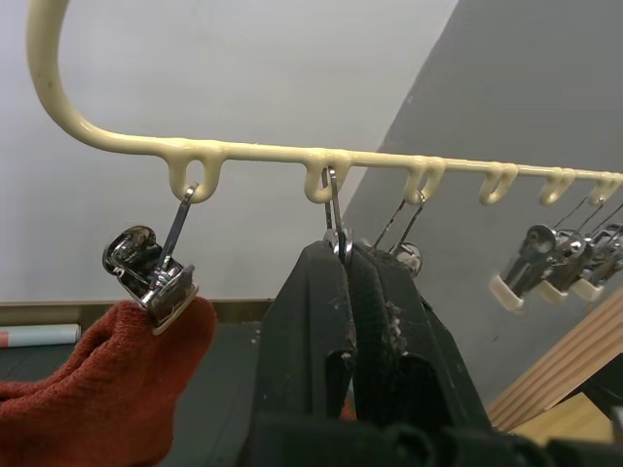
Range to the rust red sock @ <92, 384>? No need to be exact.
6in

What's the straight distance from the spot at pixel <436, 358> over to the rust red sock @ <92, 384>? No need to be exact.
6in

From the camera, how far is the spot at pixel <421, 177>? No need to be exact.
6in

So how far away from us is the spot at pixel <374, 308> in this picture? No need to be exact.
3in

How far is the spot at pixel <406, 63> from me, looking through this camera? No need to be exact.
34in

